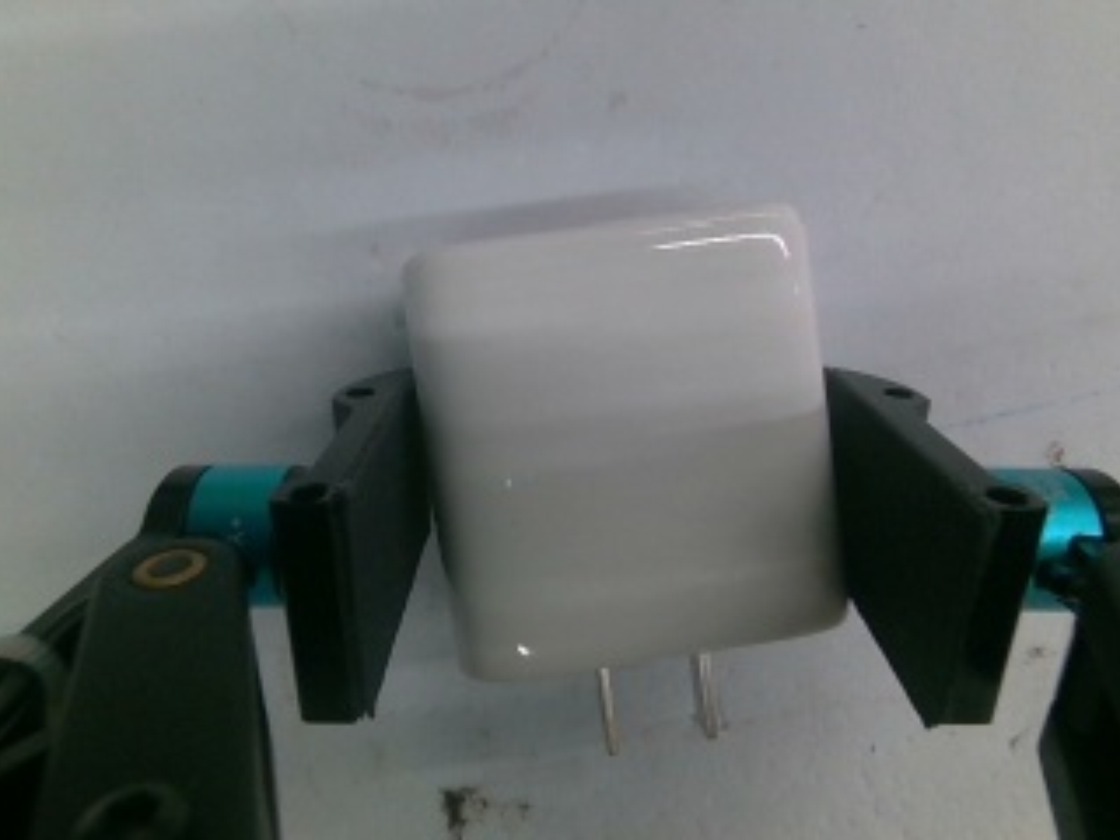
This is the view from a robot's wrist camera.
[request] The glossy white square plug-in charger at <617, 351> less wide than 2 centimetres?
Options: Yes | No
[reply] No
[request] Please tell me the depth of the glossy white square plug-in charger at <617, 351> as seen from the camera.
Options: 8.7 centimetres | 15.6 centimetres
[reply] 8.7 centimetres
